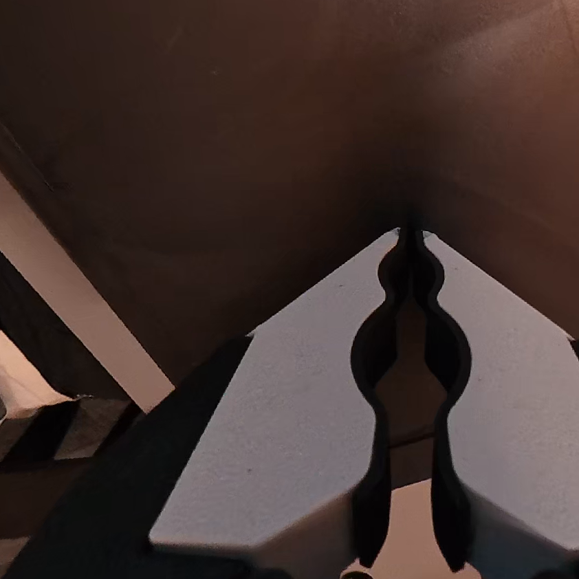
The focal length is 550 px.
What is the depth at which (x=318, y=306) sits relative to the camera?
0.104 meters

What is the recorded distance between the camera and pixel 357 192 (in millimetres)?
148

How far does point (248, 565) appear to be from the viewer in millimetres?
65

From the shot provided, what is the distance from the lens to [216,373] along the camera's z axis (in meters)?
0.092
